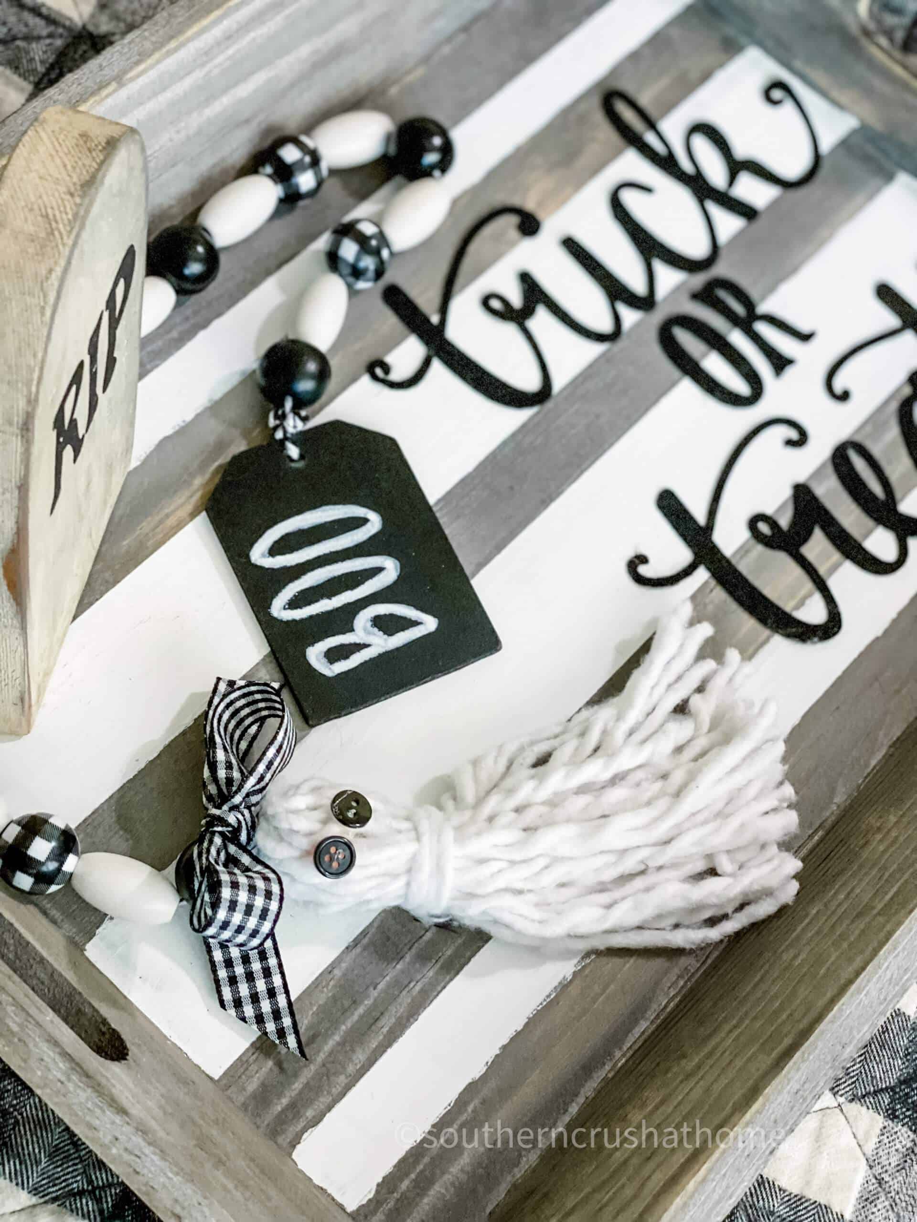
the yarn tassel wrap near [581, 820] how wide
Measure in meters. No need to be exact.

Just about 0.06 meters.

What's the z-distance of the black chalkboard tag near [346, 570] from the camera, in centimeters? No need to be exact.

Maybe 47 centimeters.

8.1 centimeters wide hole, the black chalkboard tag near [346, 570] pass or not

Yes.

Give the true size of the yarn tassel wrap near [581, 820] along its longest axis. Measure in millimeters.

127 millimeters or so.

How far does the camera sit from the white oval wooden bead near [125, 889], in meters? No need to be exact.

Roughly 0.42 meters.

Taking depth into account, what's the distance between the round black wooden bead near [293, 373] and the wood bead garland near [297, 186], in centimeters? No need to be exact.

~7 centimeters

